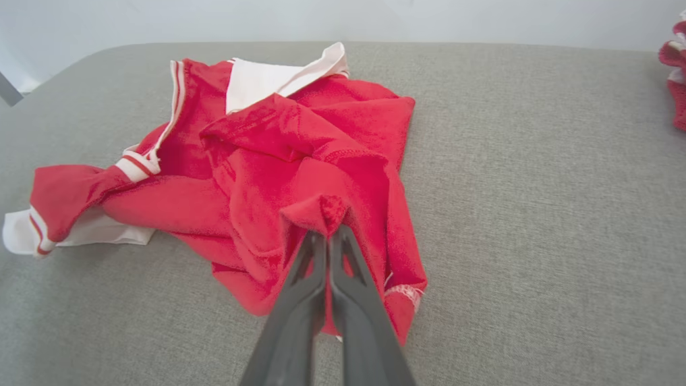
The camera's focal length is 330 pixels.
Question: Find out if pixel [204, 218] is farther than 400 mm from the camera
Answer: No

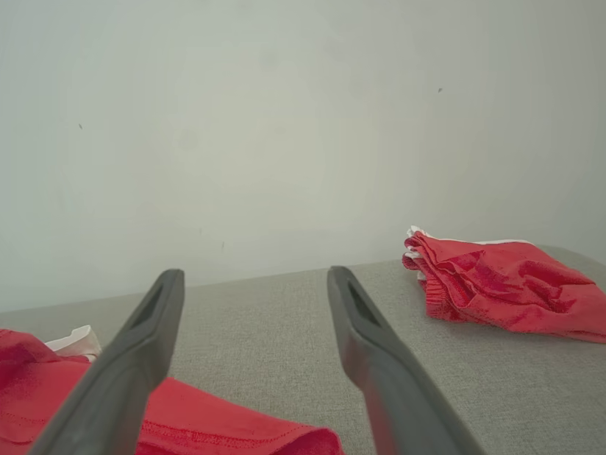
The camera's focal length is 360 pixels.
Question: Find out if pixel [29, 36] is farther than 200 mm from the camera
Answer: Yes

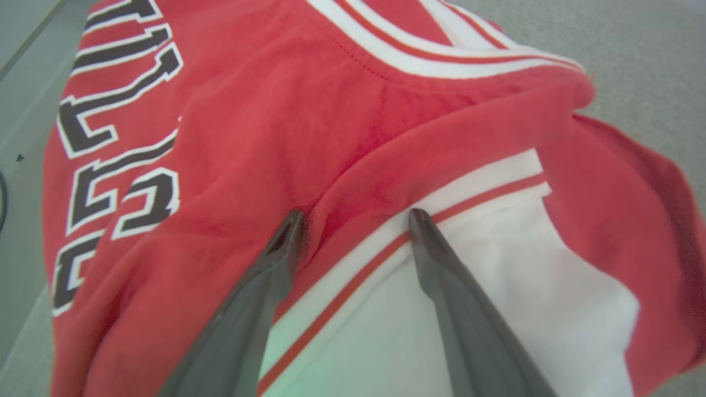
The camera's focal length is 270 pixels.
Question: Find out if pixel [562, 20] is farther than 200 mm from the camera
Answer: No

